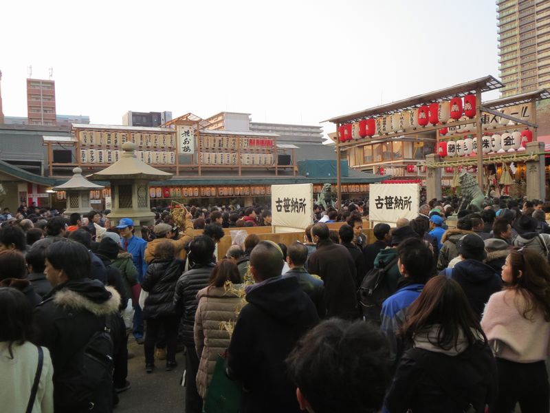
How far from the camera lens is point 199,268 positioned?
3.98m

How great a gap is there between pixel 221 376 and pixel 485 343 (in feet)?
5.23

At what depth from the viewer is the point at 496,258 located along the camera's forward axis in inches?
154

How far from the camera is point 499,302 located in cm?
275

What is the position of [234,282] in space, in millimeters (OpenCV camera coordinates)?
(-316, 597, 3152)

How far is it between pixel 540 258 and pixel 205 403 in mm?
2461

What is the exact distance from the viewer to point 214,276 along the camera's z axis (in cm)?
312

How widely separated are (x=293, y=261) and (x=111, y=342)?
1695 mm

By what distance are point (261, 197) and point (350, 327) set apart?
83.9 ft

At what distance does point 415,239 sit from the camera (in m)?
3.06

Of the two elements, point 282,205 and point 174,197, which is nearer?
point 282,205

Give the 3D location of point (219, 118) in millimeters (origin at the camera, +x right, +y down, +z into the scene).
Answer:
(-8711, -13906, 63125)

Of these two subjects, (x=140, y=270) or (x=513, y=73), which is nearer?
(x=140, y=270)

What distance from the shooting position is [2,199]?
61.5 ft

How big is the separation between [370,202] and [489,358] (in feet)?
22.7

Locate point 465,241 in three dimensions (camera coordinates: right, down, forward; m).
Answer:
(1.67, 0.31, 3.53)

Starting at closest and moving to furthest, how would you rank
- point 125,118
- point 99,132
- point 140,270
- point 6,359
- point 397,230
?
1. point 6,359
2. point 397,230
3. point 140,270
4. point 99,132
5. point 125,118

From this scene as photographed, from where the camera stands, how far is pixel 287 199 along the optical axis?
8.51m

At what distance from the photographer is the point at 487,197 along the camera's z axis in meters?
13.8

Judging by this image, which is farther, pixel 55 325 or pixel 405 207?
pixel 405 207

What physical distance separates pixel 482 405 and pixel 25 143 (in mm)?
27898

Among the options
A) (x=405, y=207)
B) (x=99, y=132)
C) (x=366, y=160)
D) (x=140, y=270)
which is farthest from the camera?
(x=366, y=160)

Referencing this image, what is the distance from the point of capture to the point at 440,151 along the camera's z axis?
22.1 m
